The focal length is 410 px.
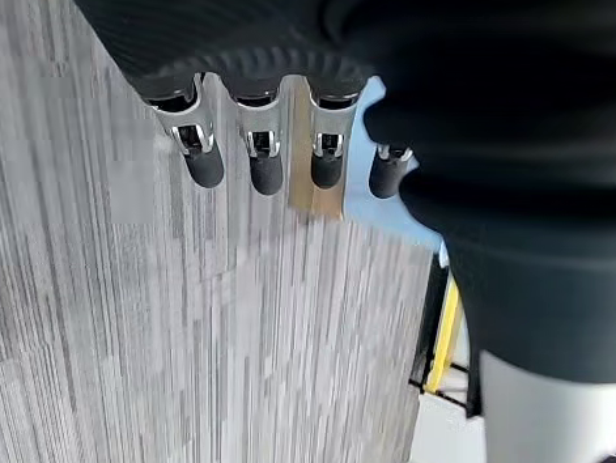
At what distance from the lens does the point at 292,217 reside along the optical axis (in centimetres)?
99.9

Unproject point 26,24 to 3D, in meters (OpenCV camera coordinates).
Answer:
(-0.316, -0.232, 0.467)

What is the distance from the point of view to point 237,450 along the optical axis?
1.058 meters

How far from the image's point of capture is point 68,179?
54.1 cm

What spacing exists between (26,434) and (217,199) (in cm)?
48.7

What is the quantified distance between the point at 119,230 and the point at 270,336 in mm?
547

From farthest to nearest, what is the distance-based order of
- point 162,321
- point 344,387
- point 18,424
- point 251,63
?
point 344,387
point 162,321
point 18,424
point 251,63

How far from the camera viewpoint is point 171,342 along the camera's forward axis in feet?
2.524

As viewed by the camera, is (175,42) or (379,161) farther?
(379,161)

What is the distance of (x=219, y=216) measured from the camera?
0.794 m

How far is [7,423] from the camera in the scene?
0.541 meters

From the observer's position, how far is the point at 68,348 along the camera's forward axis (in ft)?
1.948

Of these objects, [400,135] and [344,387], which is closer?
[400,135]

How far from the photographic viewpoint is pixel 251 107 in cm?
14.6

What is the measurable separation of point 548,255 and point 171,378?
852 mm

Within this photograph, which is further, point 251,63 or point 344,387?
point 344,387

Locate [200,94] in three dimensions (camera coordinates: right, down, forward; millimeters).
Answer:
(-33, -42, 129)

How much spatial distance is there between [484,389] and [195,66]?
0.284 ft

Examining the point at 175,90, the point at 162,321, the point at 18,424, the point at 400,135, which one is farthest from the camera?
the point at 162,321

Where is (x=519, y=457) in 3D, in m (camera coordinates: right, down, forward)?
(0.035, 0.038, 0.067)

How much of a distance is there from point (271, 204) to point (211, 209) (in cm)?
18.0

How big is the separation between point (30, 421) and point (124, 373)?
15.5 centimetres

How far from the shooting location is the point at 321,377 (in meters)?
1.387
